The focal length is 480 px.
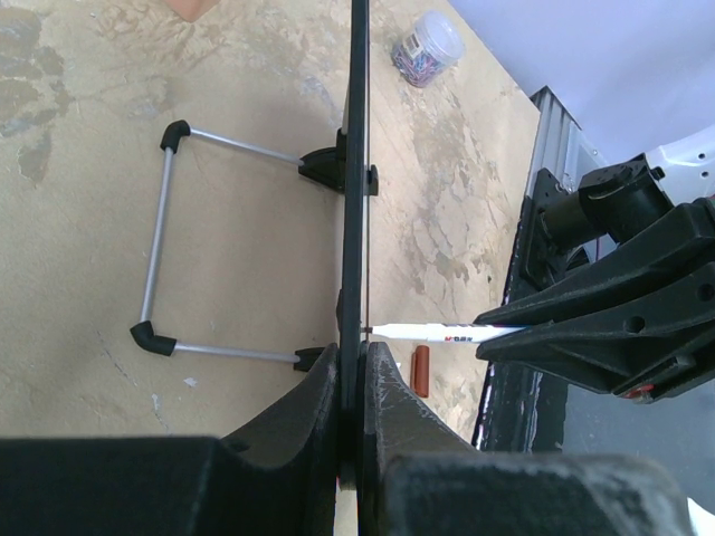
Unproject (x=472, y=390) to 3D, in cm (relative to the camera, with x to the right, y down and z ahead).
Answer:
(10.4, 11.0, 42.6)

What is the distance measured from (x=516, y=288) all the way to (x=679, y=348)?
1.017 feet

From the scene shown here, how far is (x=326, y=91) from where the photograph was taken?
1.459 feet

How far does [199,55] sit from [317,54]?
0.407 ft

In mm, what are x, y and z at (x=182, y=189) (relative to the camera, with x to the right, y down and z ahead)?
(-116, -52, 327)

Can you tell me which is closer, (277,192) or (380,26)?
(277,192)

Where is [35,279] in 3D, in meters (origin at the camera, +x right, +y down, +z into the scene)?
(-0.168, 0.006, 0.260)

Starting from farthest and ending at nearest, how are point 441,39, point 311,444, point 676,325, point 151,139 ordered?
point 441,39 > point 151,139 > point 676,325 > point 311,444

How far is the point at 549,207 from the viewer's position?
1.947 ft

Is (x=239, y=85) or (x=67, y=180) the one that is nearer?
(x=67, y=180)

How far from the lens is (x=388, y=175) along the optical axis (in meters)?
0.46

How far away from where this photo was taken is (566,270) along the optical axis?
0.59 metres

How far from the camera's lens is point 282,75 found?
1.369 feet

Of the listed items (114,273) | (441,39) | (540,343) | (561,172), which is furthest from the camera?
(561,172)

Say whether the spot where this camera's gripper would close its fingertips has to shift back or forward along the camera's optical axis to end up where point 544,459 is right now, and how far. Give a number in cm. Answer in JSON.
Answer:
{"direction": "back", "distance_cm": 11.5}

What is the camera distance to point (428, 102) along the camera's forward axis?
54.2 cm

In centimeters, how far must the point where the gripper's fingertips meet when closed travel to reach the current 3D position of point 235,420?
17.8

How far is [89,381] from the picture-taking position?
258 mm

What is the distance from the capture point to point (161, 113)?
336 mm

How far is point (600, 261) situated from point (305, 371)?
0.660 ft

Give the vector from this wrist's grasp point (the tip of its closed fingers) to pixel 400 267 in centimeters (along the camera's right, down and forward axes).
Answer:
(3.8, -2.7, 27.7)

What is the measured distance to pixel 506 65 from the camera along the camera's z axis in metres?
0.75

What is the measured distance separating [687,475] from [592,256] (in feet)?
1.07

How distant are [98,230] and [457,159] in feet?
1.24

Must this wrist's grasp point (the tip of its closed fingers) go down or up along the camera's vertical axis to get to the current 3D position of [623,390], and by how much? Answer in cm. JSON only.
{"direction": "down", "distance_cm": 3.9}

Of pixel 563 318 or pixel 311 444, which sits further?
pixel 563 318

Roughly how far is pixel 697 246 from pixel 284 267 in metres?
0.25
